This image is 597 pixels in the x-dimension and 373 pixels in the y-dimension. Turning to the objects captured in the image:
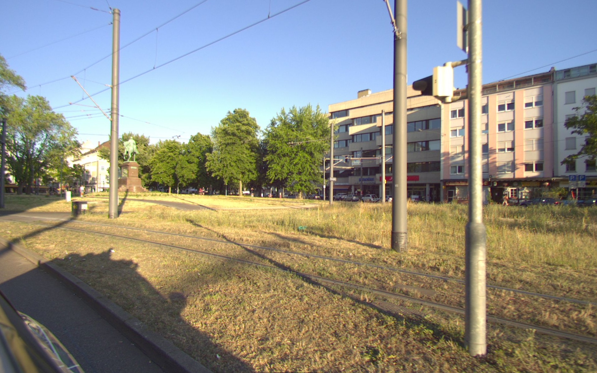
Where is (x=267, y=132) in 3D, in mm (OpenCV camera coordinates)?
(-4307, -8421, 50529)

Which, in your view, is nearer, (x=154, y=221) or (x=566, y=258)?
(x=566, y=258)

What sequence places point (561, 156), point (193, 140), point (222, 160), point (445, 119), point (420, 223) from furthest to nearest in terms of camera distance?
point (193, 140), point (222, 160), point (445, 119), point (561, 156), point (420, 223)

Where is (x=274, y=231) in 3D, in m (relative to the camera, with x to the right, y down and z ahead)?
(-0.78, 1.76, 12.18)

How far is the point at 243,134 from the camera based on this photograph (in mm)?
54648

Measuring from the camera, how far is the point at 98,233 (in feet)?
37.3

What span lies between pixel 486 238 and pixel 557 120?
44.7 meters

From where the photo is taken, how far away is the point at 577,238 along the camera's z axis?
999 cm

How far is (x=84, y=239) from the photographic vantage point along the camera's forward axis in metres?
9.34

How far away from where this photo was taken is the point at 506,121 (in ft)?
148

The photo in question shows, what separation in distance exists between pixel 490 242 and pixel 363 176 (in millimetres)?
64091

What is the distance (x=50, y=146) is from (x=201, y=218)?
7436cm

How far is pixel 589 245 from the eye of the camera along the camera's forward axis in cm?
936

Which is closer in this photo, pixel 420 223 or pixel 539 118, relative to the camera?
pixel 420 223

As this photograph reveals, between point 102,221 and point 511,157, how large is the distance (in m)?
50.6

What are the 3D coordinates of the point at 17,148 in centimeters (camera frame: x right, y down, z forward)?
(-5727, -738, 6420)

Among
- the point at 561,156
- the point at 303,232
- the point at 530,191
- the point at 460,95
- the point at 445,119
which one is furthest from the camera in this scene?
the point at 445,119

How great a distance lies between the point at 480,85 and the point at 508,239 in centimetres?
954

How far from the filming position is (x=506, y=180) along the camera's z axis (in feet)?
144

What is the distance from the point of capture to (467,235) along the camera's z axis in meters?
11.2

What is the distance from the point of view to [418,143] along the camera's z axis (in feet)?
198

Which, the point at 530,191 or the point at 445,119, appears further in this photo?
the point at 445,119

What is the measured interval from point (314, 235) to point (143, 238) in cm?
563
